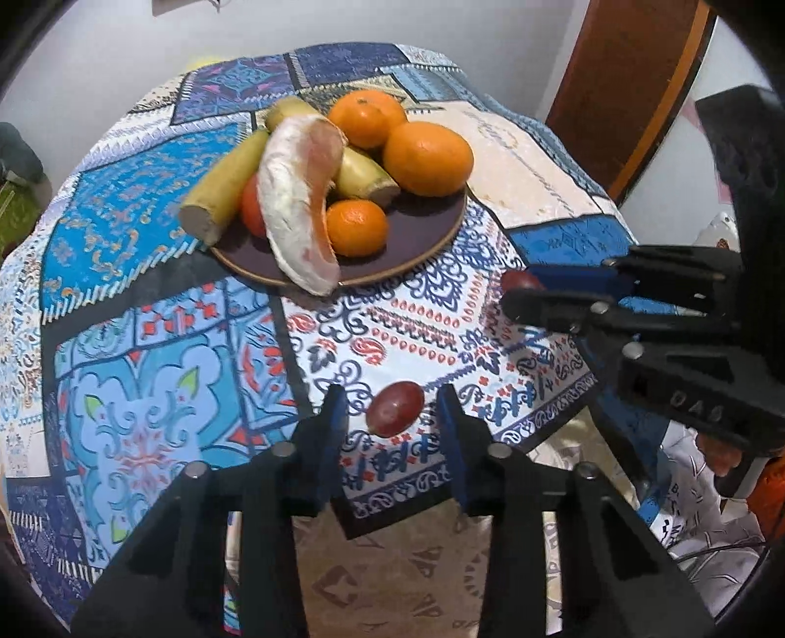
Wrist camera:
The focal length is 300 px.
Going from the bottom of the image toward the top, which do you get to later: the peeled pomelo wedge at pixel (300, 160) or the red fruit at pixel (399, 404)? The peeled pomelo wedge
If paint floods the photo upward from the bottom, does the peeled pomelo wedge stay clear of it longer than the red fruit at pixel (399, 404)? Yes
